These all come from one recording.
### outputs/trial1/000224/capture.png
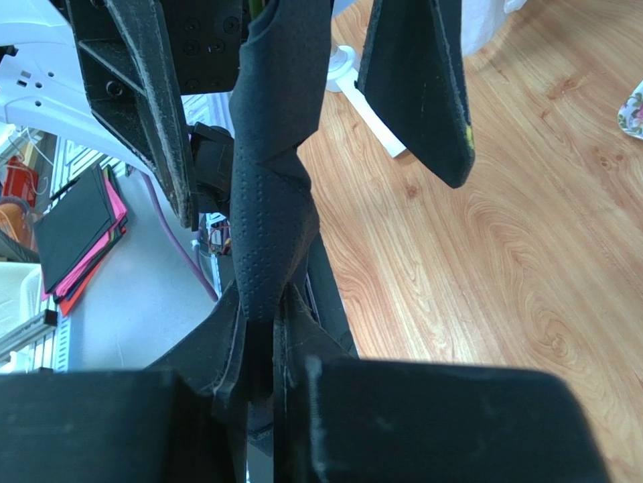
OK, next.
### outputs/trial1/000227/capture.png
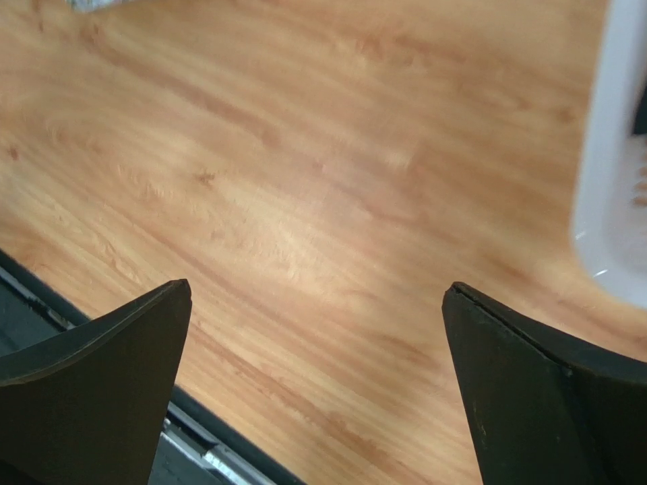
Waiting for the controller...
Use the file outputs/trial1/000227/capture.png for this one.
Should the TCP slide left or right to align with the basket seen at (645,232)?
right
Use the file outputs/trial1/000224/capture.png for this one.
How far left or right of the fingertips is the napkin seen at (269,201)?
3 millimetres right
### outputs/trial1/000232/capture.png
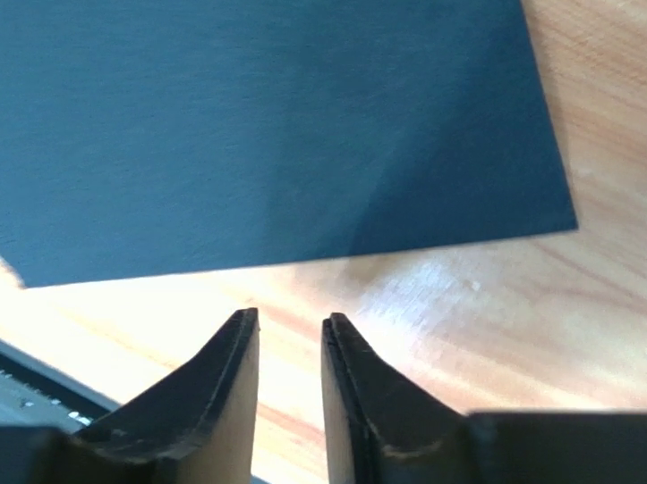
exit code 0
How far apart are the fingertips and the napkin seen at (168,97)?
62 millimetres
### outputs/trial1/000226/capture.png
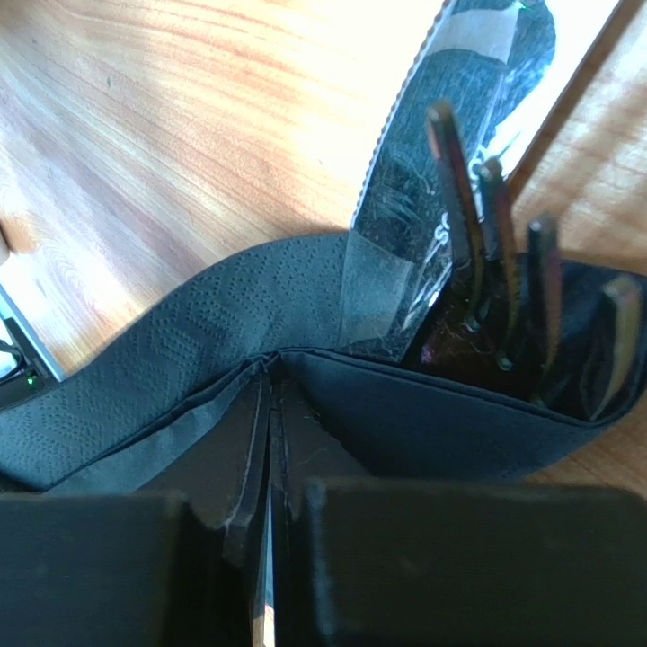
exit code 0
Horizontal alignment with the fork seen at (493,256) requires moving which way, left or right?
right
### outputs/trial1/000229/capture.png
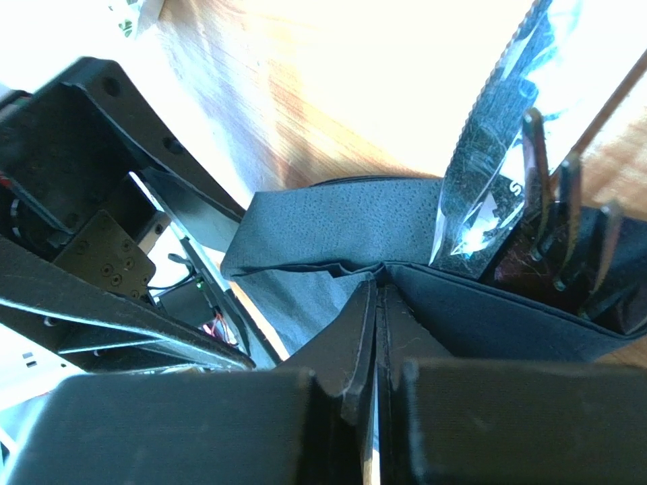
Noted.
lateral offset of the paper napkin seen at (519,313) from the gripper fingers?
31 millimetres right
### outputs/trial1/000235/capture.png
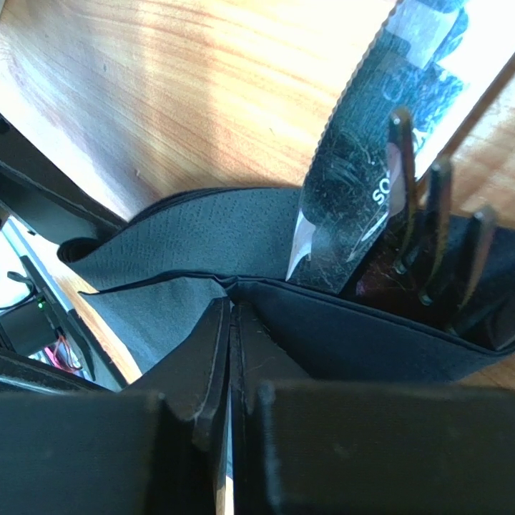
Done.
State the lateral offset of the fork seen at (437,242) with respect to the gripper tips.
35 millimetres right
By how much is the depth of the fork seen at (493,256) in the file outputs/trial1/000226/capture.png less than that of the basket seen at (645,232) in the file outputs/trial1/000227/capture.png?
201 millimetres
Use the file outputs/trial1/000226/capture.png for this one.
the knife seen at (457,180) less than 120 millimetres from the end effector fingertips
yes
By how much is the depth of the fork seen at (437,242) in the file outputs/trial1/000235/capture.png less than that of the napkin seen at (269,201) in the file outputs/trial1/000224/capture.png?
27 millimetres
